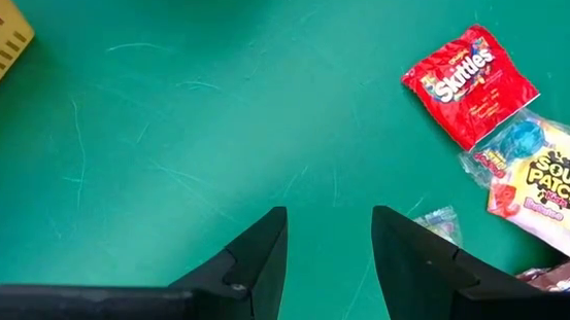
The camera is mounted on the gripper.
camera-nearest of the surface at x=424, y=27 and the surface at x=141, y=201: The surface at x=141, y=201
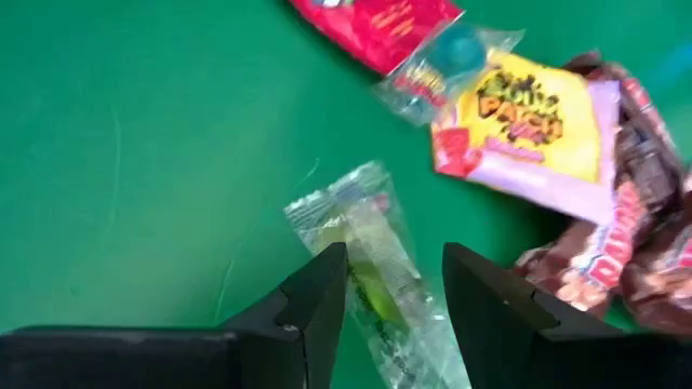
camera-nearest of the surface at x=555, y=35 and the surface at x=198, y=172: The surface at x=198, y=172
